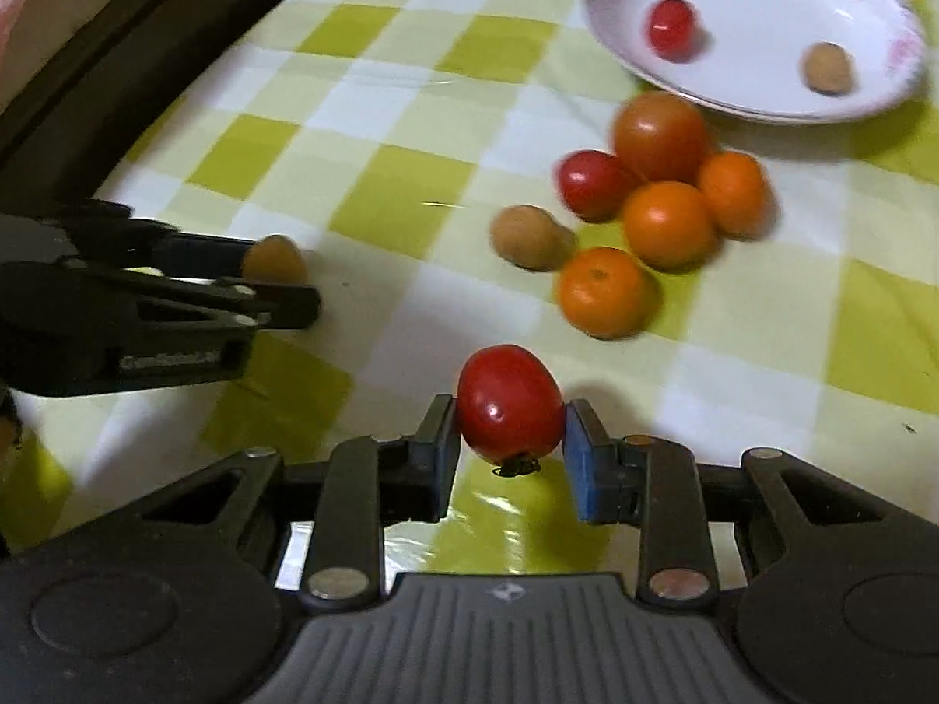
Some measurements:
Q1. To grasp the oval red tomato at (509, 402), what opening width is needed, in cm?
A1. 3.1 cm

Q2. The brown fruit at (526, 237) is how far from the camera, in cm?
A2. 22.6 cm

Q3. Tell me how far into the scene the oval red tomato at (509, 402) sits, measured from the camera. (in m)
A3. 0.136 m

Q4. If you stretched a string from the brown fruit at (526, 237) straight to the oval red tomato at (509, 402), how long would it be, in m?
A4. 0.101 m

